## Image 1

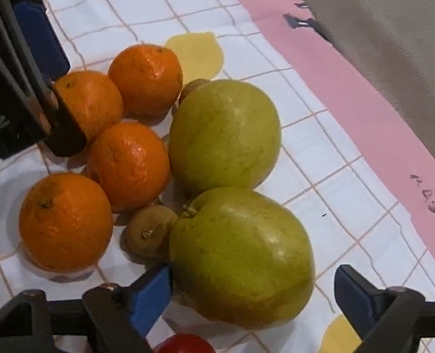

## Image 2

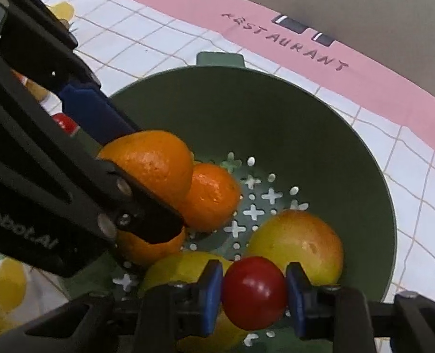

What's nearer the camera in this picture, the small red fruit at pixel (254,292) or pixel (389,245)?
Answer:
the small red fruit at pixel (254,292)
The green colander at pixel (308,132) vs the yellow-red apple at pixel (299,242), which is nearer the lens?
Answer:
the yellow-red apple
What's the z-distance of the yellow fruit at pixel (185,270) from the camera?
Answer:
18.7 centimetres
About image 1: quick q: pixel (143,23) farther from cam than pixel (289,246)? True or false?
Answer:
true
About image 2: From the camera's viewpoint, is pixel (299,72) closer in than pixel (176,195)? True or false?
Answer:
false
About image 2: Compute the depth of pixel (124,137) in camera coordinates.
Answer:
15.3 centimetres
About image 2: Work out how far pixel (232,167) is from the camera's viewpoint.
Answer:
28.3 centimetres
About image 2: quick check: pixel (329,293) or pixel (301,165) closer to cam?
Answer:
pixel (329,293)
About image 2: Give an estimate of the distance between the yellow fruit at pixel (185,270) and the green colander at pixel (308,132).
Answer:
12.6 centimetres
